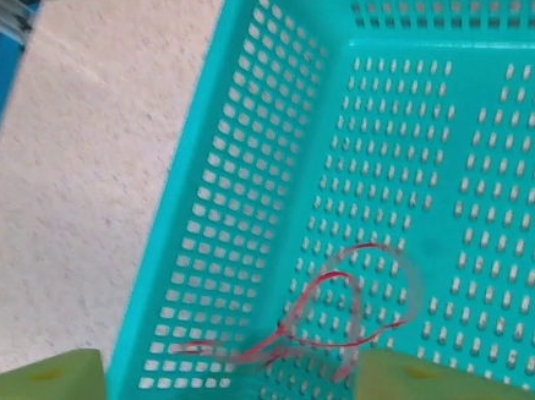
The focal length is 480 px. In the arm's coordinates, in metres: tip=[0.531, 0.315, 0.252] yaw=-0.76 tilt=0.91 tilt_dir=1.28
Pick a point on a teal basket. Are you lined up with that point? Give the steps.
Teal basket: pixel (405, 88)
Spot straight below the gripper: (425, 357)
Error right in the image ~ 0.012 m, after correcting for the viewing angle (in raw pixels, the point is left of the landing spot)
Error up in the image ~ 0.173 m
Image right, in the arm's axes = (cos(yaw), sin(yaw)) = (cos(-0.76), sin(-0.76)) = (0.725, -0.689)
Image up, in the arm's axes = (-sin(yaw), cos(yaw)) = (0.689, 0.725)
Move = error right * image right + error up * image up = 0.012 * (0.725, -0.689) + 0.173 * (0.689, 0.725) = (0.128, 0.117) m
Target = tip + move = (0.531, 0.315) + (0.128, 0.117) = (0.659, 0.432) m
Distance to move = sqrt(0.128**2 + 0.117**2) = 0.173 m
Lined up (within 0.02 m)? 0.173 >= 0.02, so no
